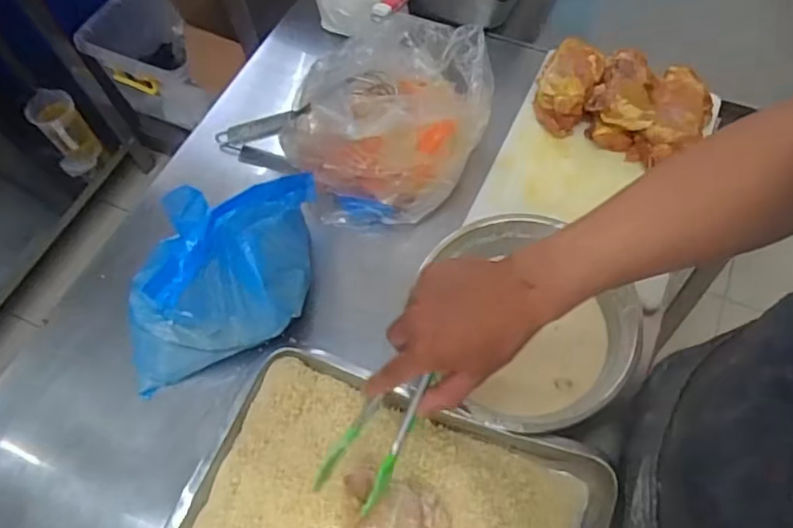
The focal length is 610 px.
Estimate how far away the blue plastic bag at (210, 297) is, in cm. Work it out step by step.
Opposite edges: (180, 186), (180, 382)
Real span ≈ 20.0 cm
Apparent span = 382 - 186 = 196 px
Distance = focal length · real span / apparent span = 610 · 20.0 / 196 = 62.2 cm
